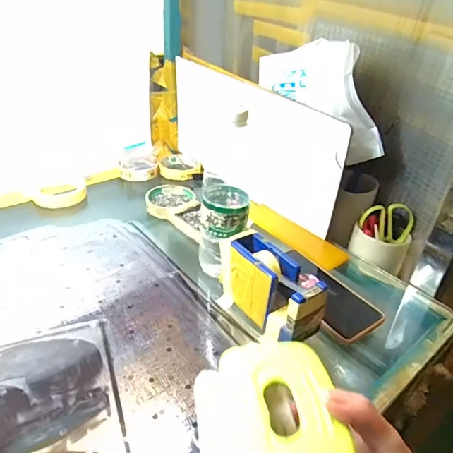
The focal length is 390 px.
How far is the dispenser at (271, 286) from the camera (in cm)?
45.6
